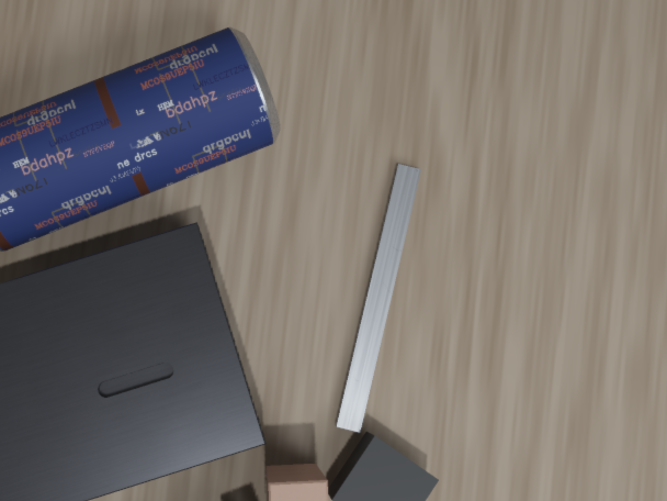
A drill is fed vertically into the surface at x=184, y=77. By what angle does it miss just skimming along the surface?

~75°.

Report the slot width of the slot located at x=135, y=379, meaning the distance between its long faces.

~6 millimeters.

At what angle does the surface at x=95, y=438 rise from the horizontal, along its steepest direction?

~0°.

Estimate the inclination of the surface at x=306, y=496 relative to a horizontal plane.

~0°.

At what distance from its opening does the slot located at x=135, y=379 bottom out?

~5 millimeters.

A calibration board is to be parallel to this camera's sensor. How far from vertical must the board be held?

~82°.

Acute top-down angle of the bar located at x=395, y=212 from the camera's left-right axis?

~77°.

